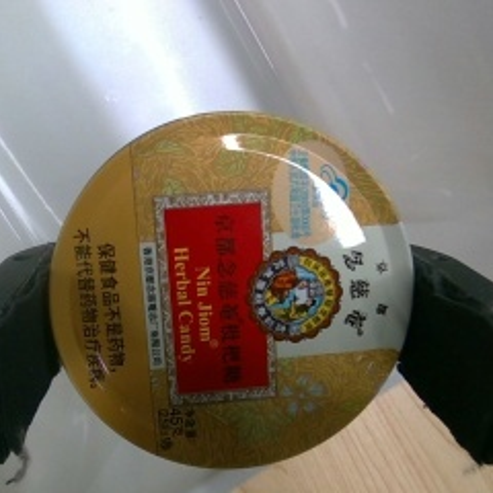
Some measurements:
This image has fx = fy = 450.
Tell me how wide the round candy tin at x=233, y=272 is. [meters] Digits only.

0.068

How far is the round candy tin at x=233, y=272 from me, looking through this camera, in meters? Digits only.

0.082

